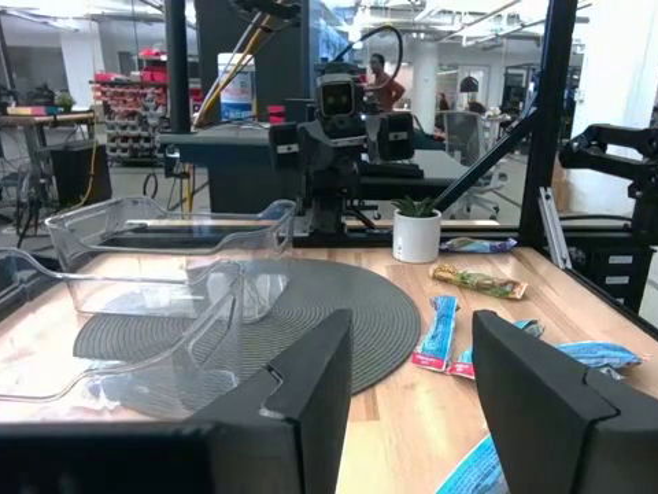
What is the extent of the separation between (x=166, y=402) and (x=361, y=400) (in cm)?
13.6

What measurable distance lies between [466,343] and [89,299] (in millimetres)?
354

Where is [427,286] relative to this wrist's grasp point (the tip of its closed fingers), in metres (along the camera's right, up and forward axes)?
(0.090, -0.024, 0.385)

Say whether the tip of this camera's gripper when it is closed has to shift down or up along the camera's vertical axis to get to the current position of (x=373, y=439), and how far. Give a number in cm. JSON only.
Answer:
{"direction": "down", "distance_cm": 10.4}

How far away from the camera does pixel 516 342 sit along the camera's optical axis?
82 mm

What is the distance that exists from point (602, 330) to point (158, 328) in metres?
0.41

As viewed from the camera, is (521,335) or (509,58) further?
(509,58)

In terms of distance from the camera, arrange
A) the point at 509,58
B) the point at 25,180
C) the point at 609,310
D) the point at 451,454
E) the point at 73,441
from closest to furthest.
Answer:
1. the point at 73,441
2. the point at 451,454
3. the point at 609,310
4. the point at 25,180
5. the point at 509,58

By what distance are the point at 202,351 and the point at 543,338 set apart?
0.30 m

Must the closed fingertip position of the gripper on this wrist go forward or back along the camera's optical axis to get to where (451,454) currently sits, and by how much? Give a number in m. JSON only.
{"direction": "forward", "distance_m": 0.161}

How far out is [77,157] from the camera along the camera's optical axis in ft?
10.13

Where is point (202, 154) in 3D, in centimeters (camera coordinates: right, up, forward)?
(-19.2, 14.2, 70.3)

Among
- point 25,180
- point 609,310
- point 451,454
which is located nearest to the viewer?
point 451,454

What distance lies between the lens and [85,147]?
3138 millimetres

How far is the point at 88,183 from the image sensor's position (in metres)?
3.17

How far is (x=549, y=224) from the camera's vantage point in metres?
0.58

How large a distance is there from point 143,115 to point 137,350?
3692mm

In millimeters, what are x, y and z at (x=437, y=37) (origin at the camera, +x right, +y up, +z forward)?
(931, 1777, 3692)

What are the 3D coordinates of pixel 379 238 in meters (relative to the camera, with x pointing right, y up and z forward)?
(0.073, 0.013, 0.633)

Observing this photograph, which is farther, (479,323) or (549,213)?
(549,213)

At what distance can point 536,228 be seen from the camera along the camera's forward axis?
621 mm

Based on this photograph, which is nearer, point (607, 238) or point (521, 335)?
point (521, 335)

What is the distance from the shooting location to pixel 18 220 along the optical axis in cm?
283.7

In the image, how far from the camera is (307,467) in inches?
2.48

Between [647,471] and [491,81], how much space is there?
423.6cm

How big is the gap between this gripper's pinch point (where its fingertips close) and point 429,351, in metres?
0.27

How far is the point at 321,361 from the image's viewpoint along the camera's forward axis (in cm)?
7.7
